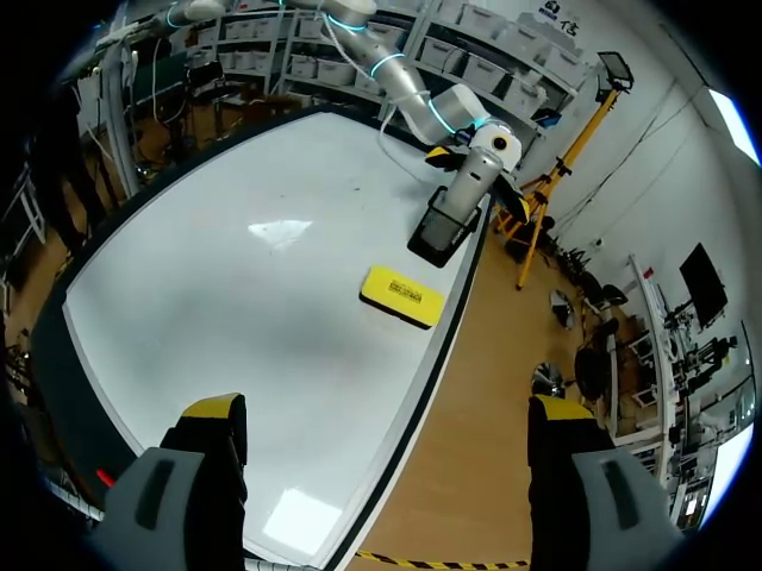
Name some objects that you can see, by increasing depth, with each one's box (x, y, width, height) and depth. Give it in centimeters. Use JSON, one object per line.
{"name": "white desk", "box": [64, 113, 415, 454], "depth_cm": 30.3}
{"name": "yellow whiteboard eraser", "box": [360, 266, 85, 64], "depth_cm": 32.7}
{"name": "white storage bin", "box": [355, 74, 26, 21], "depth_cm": 151.4}
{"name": "yellow tripod", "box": [496, 82, 129, 208], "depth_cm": 161.7}

